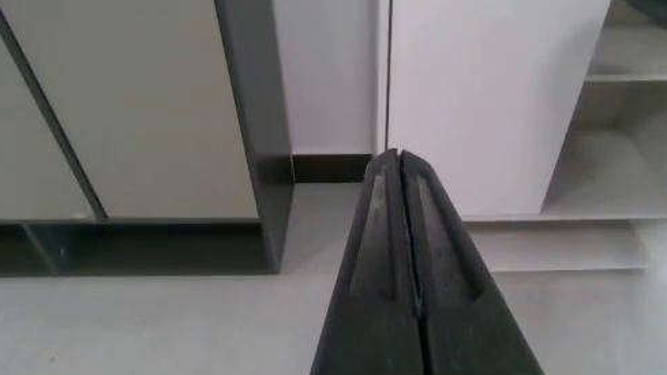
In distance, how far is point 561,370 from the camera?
27.25 inches

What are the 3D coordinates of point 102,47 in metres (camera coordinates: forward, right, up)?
(0.569, -0.285, 0.174)

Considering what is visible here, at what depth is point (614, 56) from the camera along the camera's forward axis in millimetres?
687

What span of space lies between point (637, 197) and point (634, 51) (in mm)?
250

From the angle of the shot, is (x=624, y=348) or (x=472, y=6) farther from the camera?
(x=624, y=348)

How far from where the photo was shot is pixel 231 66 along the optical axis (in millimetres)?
575

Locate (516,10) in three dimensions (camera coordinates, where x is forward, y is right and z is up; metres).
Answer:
(0.522, 0.219, 0.214)

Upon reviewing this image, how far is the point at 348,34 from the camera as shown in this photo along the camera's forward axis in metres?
0.835

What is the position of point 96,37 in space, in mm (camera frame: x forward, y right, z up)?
(562, -290, 184)

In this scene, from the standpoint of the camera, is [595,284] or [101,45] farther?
[595,284]

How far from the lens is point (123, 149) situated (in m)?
0.667

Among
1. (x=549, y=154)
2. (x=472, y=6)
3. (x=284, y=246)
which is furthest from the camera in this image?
(x=284, y=246)

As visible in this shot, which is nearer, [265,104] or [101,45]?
[101,45]

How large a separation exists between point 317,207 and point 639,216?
2.001ft

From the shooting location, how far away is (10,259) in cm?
86.6

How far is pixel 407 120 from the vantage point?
621 mm

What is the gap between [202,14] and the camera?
53.6 centimetres

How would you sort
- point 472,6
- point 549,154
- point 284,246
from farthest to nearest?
point 284,246, point 549,154, point 472,6

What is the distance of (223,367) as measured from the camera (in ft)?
2.366

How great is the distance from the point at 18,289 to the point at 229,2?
68.3 centimetres

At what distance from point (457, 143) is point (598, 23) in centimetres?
23.2

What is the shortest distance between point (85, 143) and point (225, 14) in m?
0.300

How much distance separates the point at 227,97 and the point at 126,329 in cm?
45.4
